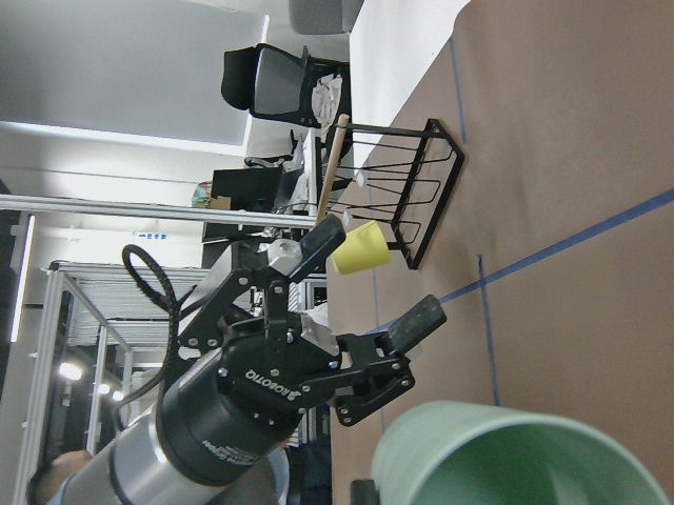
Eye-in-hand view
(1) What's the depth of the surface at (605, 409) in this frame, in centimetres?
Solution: 39.6
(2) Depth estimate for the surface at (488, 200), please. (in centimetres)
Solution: 55.8
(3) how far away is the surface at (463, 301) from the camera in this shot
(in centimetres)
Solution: 58.2
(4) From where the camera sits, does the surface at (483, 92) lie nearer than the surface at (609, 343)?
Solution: no
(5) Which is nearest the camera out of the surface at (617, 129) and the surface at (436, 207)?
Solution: surface at (617, 129)
